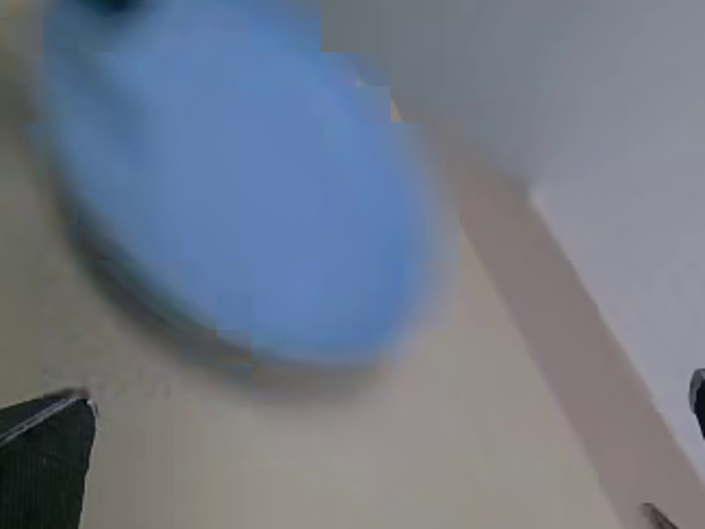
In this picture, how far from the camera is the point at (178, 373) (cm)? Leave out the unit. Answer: 30.1
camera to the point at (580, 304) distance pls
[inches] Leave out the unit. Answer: 28.9
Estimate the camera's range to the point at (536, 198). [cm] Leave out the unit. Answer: 79.8
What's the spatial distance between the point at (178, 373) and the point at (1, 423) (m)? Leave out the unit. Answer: 0.225
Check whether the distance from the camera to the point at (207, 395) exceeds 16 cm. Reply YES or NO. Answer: YES
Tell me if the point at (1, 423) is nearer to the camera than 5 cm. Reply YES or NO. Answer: NO
